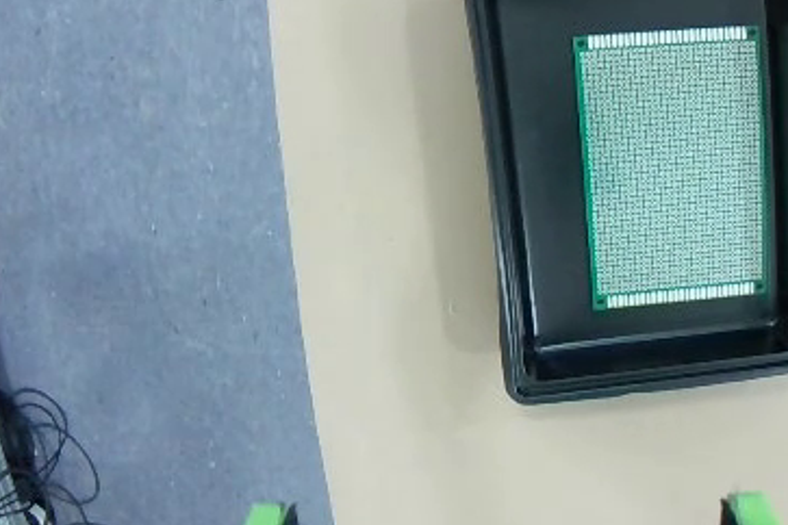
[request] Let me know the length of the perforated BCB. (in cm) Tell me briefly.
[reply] 11.8 centimeters.
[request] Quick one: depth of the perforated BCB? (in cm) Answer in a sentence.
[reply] That's 32.9 centimeters.
